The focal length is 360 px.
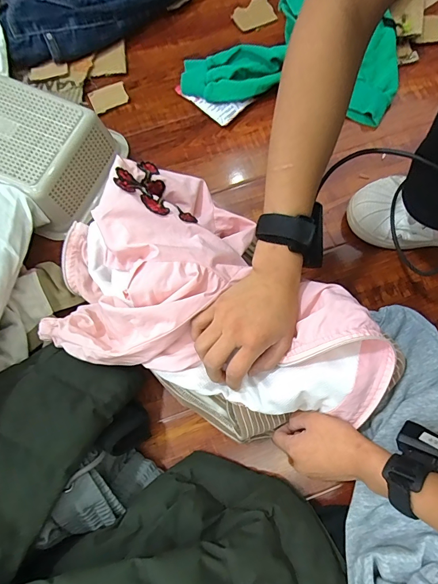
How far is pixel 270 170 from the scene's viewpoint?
14.11 inches

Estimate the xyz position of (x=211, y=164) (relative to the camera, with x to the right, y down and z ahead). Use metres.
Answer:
(-0.007, -0.192, 0.598)

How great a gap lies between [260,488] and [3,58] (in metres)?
0.738

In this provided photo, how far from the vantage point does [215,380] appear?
38.1cm

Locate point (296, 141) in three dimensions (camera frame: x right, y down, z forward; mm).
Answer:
(72, -130, 339)

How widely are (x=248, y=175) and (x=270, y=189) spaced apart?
0.242m

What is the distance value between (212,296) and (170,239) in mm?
79

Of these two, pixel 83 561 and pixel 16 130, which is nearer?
pixel 83 561

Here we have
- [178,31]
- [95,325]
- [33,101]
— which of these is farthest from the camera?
[178,31]

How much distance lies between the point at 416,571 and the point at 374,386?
0.178 m

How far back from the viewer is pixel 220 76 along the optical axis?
0.626 m

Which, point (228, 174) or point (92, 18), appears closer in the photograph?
point (228, 174)

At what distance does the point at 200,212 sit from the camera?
0.482m

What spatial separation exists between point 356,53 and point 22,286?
458 mm

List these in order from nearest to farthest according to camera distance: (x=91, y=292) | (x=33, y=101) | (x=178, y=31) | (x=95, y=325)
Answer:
(x=95, y=325) < (x=91, y=292) < (x=33, y=101) < (x=178, y=31)

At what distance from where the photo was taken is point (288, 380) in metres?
0.374

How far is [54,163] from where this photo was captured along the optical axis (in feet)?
1.705

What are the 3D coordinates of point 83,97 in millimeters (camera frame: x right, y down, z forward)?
(-217, -311, 668)

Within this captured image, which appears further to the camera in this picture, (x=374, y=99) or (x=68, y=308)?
(x=374, y=99)

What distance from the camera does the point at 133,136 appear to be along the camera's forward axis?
630 mm

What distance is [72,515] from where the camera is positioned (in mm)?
342

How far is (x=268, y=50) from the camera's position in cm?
60.6

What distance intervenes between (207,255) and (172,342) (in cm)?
10.0
